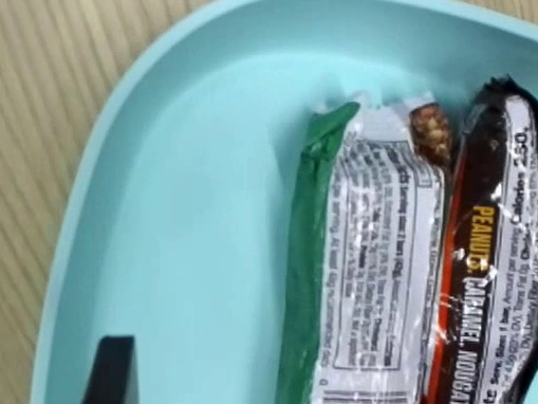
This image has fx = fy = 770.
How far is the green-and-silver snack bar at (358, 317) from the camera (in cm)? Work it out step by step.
True span: about 4.0 cm
Edges: (284, 309), (429, 326)
Span in pixels = sqrt((429 - 284)^2 + (326 - 309)^2) = 146 px
Depth = focal length * true span / span in pixels = 770 * 4.0 / 146 = 21.1 cm
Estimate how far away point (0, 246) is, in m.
0.21
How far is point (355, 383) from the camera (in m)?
0.21
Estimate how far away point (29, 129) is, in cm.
20.8
